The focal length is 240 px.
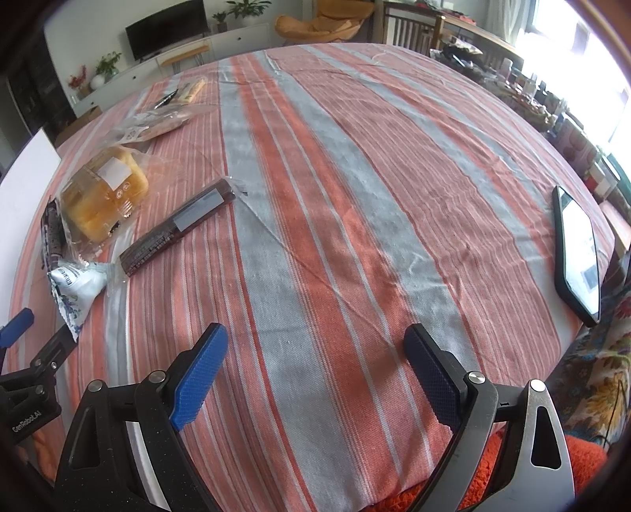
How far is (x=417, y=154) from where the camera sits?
185 millimetres

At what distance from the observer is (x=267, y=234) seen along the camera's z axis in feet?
0.483

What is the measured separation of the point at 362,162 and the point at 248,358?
0.160 m

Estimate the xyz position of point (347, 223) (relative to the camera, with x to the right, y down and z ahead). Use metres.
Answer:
(0.022, -0.023, 0.149)

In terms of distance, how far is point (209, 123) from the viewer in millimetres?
224

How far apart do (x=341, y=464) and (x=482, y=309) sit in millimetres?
116

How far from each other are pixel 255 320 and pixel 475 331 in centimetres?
12.3

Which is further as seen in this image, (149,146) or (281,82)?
(281,82)

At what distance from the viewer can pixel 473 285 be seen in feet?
0.414

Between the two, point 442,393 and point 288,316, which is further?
point 288,316

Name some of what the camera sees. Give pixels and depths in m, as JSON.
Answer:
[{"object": "striped tablecloth", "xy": [316, 197], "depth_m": 0.161}]

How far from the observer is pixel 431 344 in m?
0.089

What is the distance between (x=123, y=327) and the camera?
0.118 meters

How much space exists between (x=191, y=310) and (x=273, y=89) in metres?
0.289

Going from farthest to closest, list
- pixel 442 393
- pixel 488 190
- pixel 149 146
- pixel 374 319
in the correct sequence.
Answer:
pixel 149 146 → pixel 488 190 → pixel 374 319 → pixel 442 393

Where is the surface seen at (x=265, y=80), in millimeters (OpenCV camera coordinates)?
(-69, -265, 282)

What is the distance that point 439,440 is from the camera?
0.085 metres

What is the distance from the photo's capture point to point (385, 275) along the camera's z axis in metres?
0.132
